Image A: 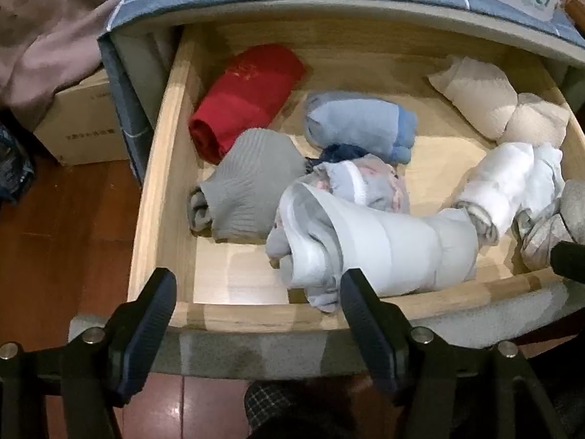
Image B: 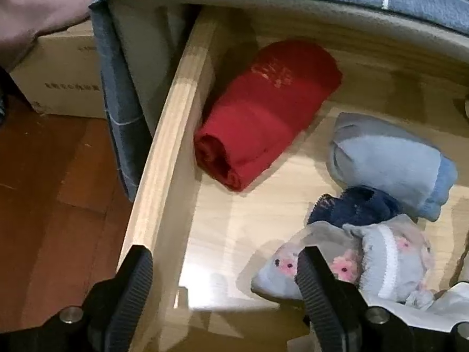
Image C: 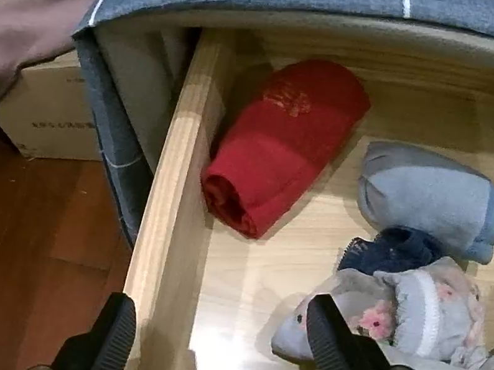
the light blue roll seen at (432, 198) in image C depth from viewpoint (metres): 0.20
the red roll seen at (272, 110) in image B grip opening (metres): 0.06
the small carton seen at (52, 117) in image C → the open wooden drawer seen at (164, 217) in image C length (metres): 0.48
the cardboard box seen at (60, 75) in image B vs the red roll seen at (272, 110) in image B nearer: red roll
